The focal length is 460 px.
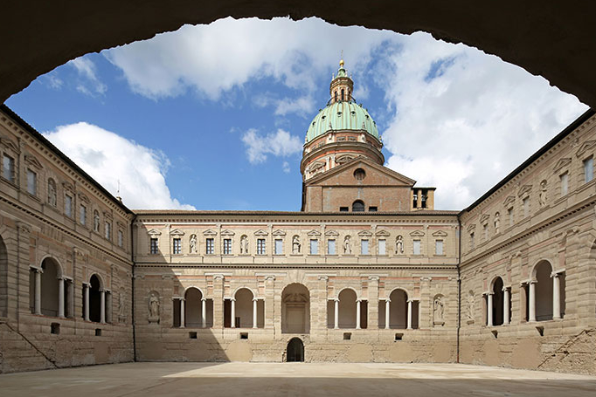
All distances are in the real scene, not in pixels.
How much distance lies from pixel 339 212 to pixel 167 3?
36902 mm

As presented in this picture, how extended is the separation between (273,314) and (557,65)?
37273mm

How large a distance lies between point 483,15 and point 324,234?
37092mm

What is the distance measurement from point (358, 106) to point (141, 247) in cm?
3413

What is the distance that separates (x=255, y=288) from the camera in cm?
4016

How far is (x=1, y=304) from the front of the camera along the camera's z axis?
2211 cm

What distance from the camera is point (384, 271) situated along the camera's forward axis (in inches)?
1583

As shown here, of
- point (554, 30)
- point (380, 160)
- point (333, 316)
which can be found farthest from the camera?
point (380, 160)

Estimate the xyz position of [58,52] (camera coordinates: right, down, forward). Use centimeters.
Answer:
(-235, -143, 448)

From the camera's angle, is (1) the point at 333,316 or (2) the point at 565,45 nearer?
(2) the point at 565,45

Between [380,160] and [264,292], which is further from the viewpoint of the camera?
[380,160]

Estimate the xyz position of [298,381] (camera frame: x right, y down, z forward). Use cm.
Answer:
(2, 722, 1783)

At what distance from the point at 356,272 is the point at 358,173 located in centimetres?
1031

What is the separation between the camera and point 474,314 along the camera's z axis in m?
36.4

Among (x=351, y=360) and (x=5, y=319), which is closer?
(x=5, y=319)

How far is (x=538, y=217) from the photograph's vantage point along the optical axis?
91.7ft

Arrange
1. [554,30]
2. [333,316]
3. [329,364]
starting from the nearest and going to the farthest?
[554,30]
[329,364]
[333,316]

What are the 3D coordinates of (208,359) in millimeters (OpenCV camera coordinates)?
(-7574, 13678, 38295)

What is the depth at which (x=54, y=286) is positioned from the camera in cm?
2922

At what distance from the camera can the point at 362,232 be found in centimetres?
4075

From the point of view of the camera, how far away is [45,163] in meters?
27.0

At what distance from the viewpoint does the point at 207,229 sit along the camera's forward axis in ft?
133

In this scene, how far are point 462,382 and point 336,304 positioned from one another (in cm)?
2193
